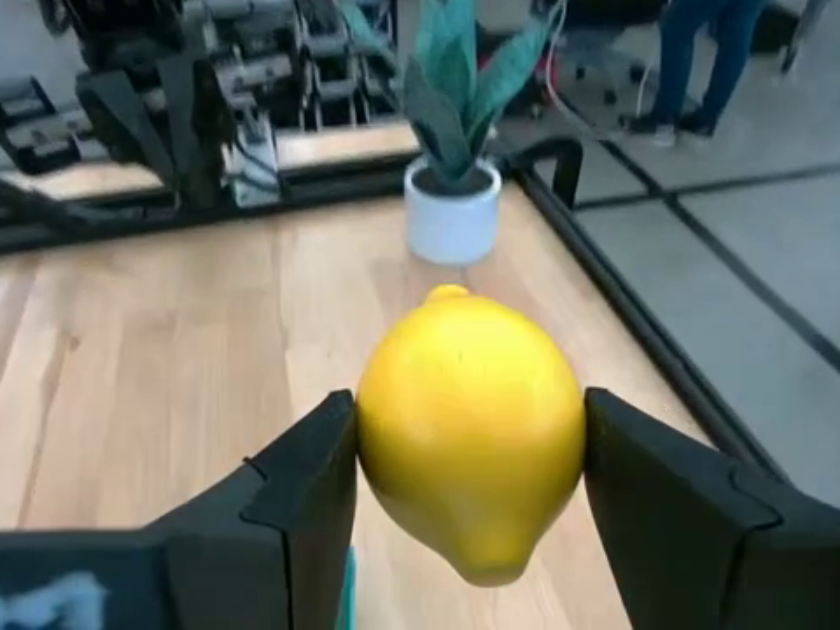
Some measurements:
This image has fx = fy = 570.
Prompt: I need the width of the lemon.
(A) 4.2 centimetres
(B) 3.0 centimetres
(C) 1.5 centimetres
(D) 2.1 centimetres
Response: A

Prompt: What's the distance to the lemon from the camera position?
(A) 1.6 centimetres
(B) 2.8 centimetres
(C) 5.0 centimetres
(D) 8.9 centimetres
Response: D

